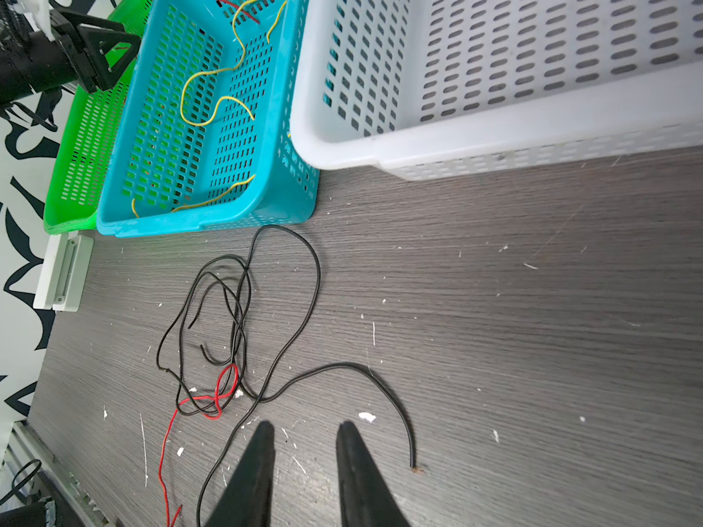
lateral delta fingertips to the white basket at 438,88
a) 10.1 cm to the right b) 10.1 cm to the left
a)
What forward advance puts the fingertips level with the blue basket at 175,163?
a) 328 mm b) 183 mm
a)
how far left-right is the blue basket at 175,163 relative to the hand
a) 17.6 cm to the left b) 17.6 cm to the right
a)
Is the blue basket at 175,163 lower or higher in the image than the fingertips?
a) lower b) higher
b)
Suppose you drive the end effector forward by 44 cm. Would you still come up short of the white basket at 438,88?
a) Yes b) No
b)
